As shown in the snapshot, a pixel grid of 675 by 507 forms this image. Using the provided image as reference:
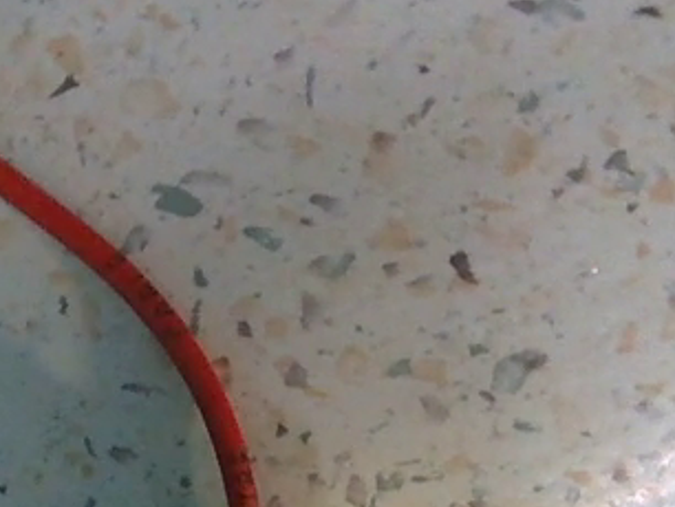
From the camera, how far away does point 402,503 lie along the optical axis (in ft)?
0.295

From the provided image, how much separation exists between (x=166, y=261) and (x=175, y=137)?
12 mm

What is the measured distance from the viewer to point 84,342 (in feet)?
0.286

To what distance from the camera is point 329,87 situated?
0.085 meters

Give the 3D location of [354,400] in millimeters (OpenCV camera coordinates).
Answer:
(2, 15, 88)

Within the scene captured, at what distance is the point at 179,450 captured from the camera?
0.089 metres

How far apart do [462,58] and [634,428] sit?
0.041 m

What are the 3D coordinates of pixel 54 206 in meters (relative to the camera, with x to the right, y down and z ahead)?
(-0.029, -0.005, 0.085)

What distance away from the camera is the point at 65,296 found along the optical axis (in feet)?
0.283

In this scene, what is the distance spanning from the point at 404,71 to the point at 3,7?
0.131 feet

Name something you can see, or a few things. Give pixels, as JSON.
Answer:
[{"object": "red cable", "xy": [111, 270]}]

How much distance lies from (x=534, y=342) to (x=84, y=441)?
0.156 feet

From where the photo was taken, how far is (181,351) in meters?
0.087

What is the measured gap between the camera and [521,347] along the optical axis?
0.289 feet

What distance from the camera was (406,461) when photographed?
0.293 ft
